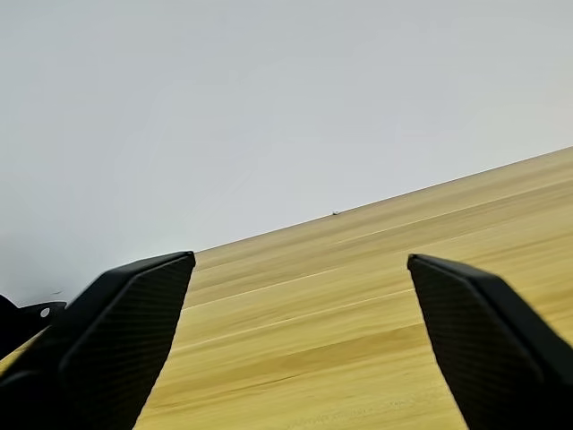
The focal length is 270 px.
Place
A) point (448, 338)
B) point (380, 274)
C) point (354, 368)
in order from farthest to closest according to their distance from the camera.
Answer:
point (380, 274)
point (354, 368)
point (448, 338)

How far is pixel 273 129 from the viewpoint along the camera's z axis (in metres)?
0.658

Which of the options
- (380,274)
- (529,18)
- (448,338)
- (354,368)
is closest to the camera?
(448,338)

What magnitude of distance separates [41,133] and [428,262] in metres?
0.878

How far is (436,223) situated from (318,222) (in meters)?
0.297

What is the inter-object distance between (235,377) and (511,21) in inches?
34.47

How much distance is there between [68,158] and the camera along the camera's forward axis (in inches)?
26.19

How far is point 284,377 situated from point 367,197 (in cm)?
54.9

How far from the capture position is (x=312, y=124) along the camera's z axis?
65.6cm

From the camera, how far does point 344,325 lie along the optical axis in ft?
1.113

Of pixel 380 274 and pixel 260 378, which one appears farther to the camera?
pixel 380 274

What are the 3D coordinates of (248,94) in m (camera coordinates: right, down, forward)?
(-0.096, -0.320, 0.628)

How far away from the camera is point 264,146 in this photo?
2.208ft

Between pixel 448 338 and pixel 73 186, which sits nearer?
pixel 448 338

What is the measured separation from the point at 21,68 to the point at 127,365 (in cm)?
86.1

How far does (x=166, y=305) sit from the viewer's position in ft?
0.257

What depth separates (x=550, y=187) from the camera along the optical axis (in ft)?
1.752

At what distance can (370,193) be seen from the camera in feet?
2.379

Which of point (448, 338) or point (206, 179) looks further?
point (206, 179)

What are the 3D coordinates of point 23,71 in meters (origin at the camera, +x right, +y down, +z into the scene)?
(-0.592, -0.360, 0.588)

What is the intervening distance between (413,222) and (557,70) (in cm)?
51.0

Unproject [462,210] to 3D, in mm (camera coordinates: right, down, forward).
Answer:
(353, -44, 555)

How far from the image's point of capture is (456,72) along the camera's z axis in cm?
61.9
